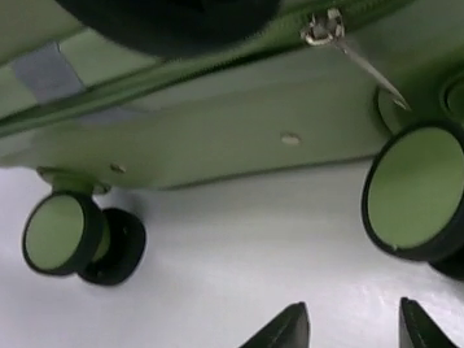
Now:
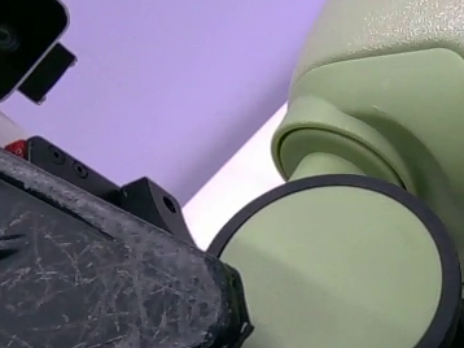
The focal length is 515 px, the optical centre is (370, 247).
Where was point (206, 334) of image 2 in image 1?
on the gripper
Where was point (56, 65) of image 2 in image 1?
out of view
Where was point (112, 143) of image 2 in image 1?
out of view
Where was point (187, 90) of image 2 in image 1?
out of view
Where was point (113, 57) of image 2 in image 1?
out of view
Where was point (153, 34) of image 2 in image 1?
out of view
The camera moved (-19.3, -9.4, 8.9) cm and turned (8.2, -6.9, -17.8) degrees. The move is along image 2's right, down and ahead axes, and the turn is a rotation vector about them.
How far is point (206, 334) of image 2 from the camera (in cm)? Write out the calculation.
Same point in image 1: it moves with the camera, so can't triangulate
Estimated depth ≈ 6.8 cm
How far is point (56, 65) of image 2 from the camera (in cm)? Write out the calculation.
Same point in image 1: out of view, so can't triangulate
Estimated depth ≈ 18.8 cm
